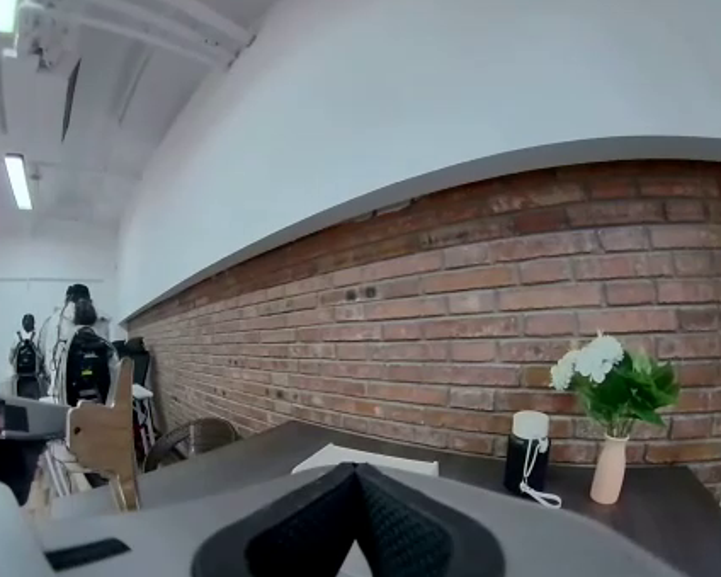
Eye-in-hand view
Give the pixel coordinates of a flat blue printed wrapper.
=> no flat blue printed wrapper in this image
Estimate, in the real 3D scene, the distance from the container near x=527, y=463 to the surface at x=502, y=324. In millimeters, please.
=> 307
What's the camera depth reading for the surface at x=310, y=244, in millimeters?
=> 913
